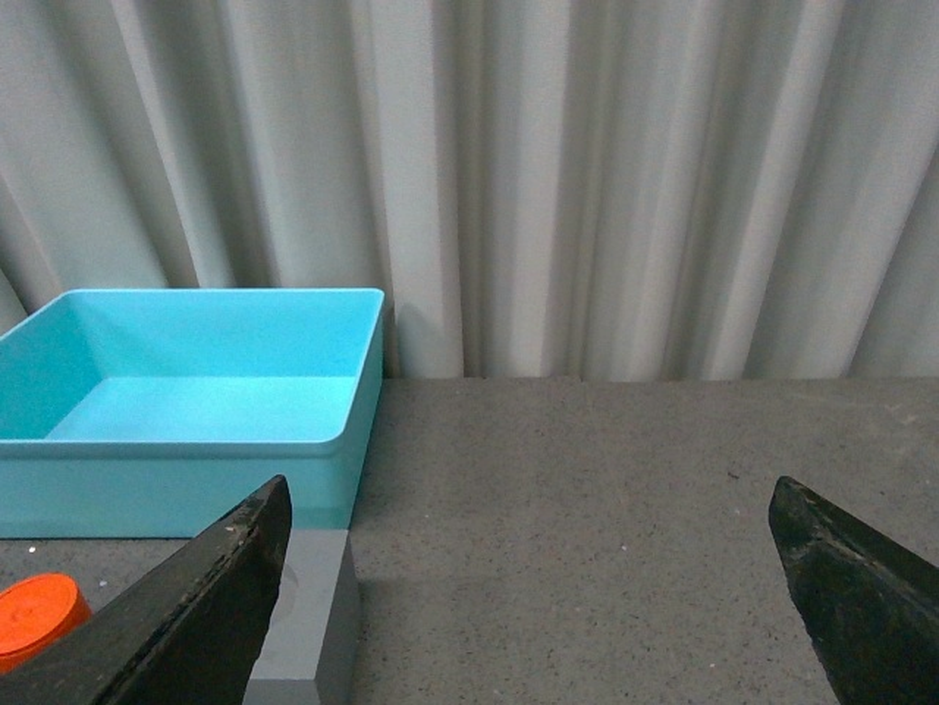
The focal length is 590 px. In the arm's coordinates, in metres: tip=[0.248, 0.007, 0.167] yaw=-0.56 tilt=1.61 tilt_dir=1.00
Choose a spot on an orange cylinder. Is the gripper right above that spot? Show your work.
Orange cylinder: pixel (31, 611)
Spot straight below the gripper: below the picture
Error right in the picture ~ -0.233 m
Error up in the picture ~ 0.121 m
Picture right, in the arm's axes = (cos(yaw), sin(yaw)) = (cos(-0.56), sin(-0.56)) = (0.847, -0.531)
Picture up, in the arm's axes = (-sin(yaw), cos(yaw)) = (0.531, 0.847)
Move = error right * picture right + error up * picture up = -0.233 * (0.847, -0.531) + 0.121 * (0.531, 0.847) = (-0.133, 0.226) m
New position = tip + move = (0.248, 0.007) + (-0.133, 0.226) = (0.115, 0.233) m
Distance to move = sqrt((-0.133)**2 + 0.226**2) = 0.262 m
Lined up (within 0.02 m)? 0.262 >= 0.02, so no
